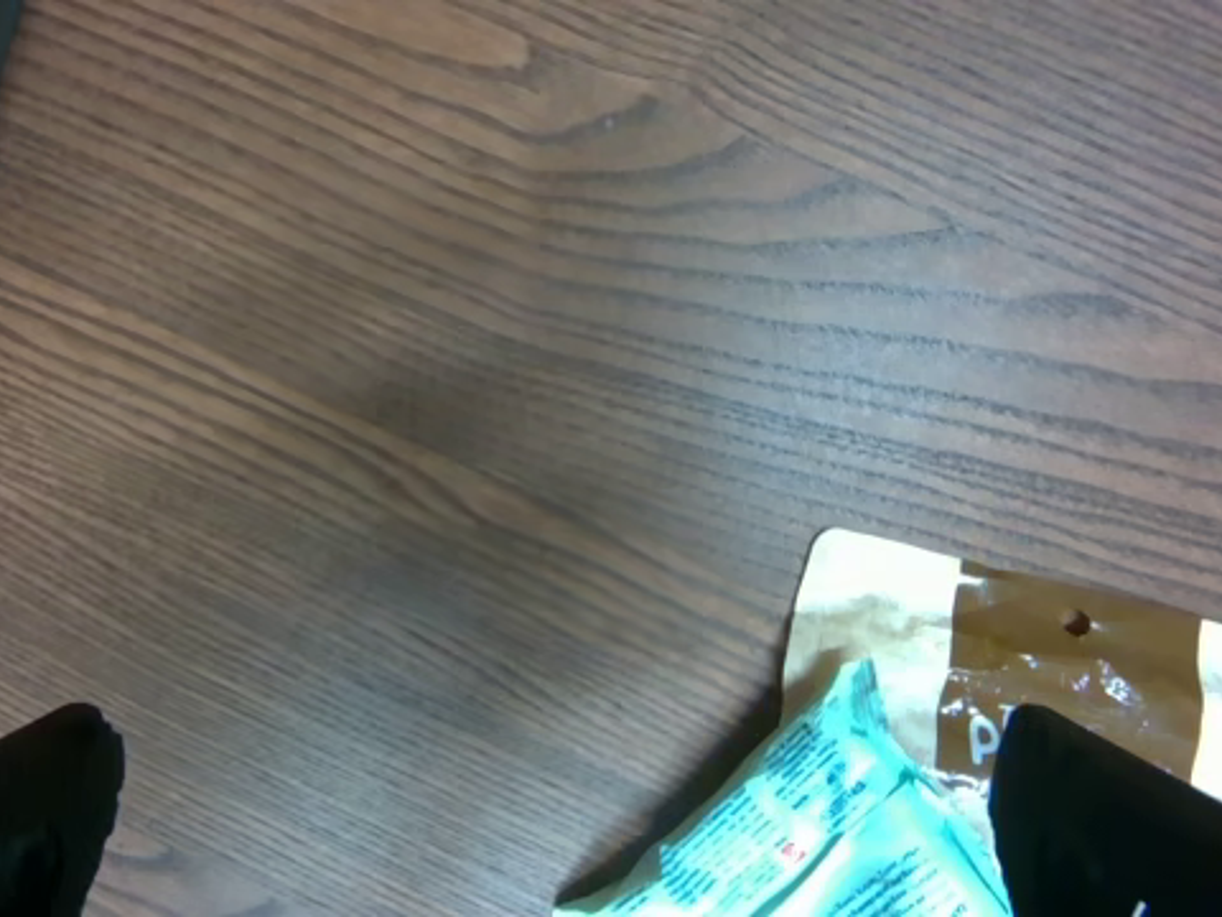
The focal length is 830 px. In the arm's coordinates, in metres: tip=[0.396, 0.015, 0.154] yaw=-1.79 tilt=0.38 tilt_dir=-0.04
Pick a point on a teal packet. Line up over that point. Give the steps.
Teal packet: at (826, 836)
Going straight down, the gripper lands at: (574, 527)
Error right in the picture ≈ 0.071 m
Error up in the picture ≈ -0.078 m
Picture right, in the arm's axes = (cos(yaw), sin(yaw)) = (cos(-1.79), sin(-1.79)) = (-0.217, -0.976)
Picture up, in the arm's axes = (-sin(yaw), cos(yaw)) = (0.976, -0.217)
Move = error right × picture right + error up × picture up = 0.071 × (-0.217, -0.976) + (-0.078) × (0.976, -0.217) = (-0.092, -0.052) m
Target = tip + move = (0.396, 0.015) + (-0.092, -0.052) = (0.304, -0.037) m
Length of the move = √((-0.092)² + (-0.052)²) = 0.106 m
Lined up to begin with (within 0.02 m)? 0.106 ≥ 0.02, so no
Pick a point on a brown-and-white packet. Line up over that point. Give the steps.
Brown-and-white packet: at (1215, 699)
Going straight down, the gripper lands at: (574, 527)
Error right in the picture ≈ 0.187 m
Error up in the picture ≈ -0.043 m
Picture right, in the arm's axes = (cos(yaw), sin(yaw)) = (cos(-1.79), sin(-1.79)) = (-0.217, -0.976)
Picture up, in the arm's axes = (-sin(yaw), cos(yaw)) = (0.976, -0.217)
Move = error right × picture right + error up × picture up = 0.187 × (-0.217, -0.976) + (-0.043) × (0.976, -0.217) = (-0.083, -0.173) m
Target = tip + move = (0.396, 0.015) + (-0.083, -0.173) = (0.313, -0.158) m
Length of the move = √((-0.083)² + (-0.173)²) = 0.192 m
Lined up to begin with (within 0.02 m)? 0.192 ≥ 0.02, so no
